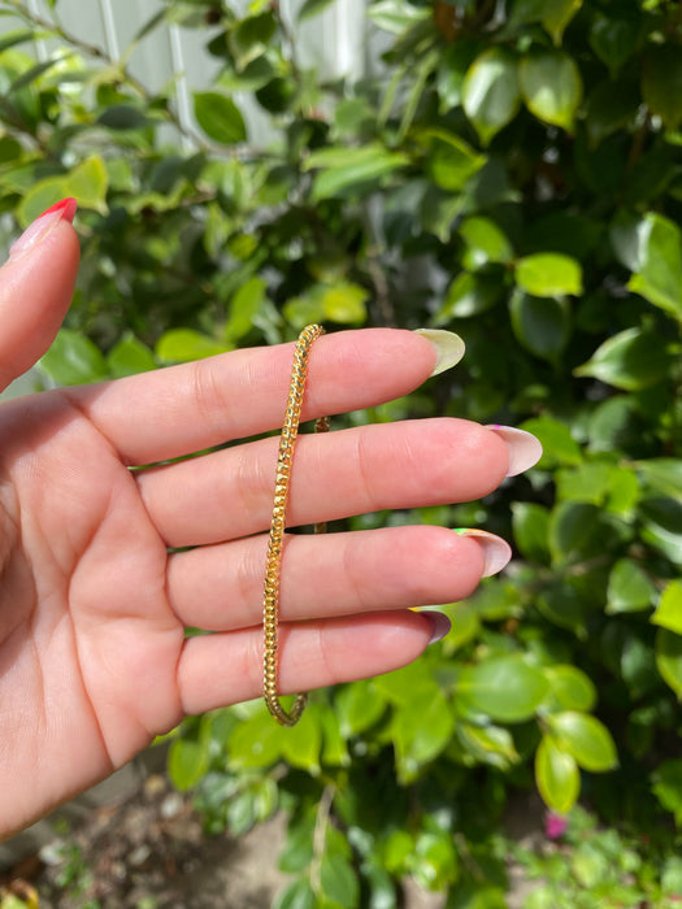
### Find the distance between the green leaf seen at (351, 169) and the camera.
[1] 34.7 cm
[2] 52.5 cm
2

